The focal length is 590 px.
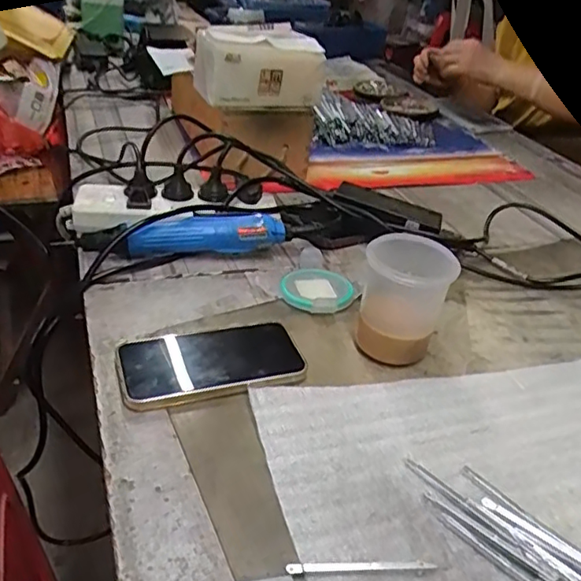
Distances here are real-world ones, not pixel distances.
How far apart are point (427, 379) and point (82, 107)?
65.6cm

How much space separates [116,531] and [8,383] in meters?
0.955

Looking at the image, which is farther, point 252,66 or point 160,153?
point 160,153

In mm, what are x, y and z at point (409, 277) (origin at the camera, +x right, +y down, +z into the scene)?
(95, -10, 469)

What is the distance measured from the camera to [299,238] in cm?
63.4

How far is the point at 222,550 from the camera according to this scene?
0.351 metres

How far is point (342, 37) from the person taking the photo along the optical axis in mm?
1314

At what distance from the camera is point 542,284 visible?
0.628 metres

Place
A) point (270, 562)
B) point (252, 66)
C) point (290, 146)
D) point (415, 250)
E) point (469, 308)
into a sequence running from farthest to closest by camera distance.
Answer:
point (290, 146) > point (252, 66) > point (469, 308) > point (415, 250) > point (270, 562)

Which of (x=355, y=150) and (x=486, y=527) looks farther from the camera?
(x=355, y=150)

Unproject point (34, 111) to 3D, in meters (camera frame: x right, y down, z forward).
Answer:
(-0.368, -0.257, 0.842)

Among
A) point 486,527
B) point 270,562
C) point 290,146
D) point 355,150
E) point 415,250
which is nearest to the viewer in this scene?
point 270,562

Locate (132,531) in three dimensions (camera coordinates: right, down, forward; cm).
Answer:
(-9.5, 14.6, 35.4)

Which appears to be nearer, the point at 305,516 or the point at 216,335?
the point at 305,516

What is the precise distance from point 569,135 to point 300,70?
661 mm

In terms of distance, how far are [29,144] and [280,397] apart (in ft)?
2.224

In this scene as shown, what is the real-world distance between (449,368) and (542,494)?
0.433ft

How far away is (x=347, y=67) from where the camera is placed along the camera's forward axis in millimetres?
1210

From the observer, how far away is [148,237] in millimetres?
577

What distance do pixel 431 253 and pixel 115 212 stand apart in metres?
0.341

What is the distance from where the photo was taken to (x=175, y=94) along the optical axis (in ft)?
2.884

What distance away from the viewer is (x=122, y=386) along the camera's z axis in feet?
1.462

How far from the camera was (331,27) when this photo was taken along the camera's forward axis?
1.314 m
